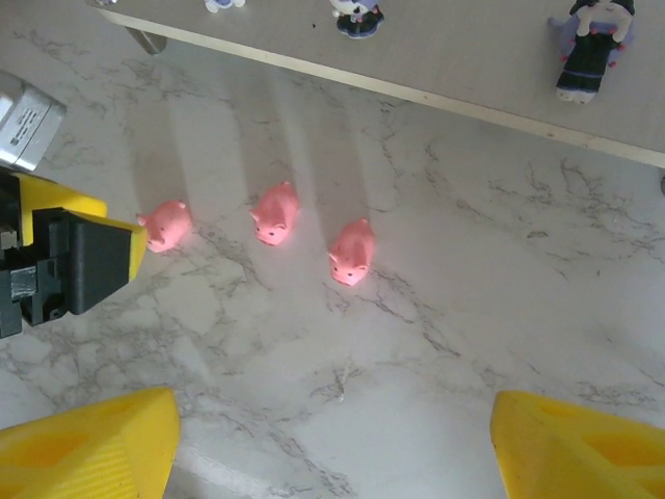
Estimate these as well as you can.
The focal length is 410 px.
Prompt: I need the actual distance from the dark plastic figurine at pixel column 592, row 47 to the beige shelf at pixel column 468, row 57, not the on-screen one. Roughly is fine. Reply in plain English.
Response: Measured in 3D, the distance from the dark plastic figurine at pixel column 592, row 47 to the beige shelf at pixel column 468, row 57 is 7 cm.

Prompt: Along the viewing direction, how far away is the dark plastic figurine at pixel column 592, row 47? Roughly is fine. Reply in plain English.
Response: Looking through the camera, the dark plastic figurine at pixel column 592, row 47 is about 23 cm away.

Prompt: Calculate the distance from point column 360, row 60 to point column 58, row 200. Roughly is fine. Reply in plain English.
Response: Between point column 360, row 60 and point column 58, row 200, the distance is 23 cm.

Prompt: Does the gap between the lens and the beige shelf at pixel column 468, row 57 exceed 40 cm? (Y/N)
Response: N

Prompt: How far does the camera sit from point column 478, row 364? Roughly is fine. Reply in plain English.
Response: The distance from the camera to point column 478, row 364 is 29 cm.

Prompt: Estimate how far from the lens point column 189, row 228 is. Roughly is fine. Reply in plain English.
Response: The distance from the camera to point column 189, row 228 is 35 cm.

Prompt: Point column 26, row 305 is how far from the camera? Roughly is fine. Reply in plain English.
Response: The distance from the camera to point column 26, row 305 comes out to 22 cm.

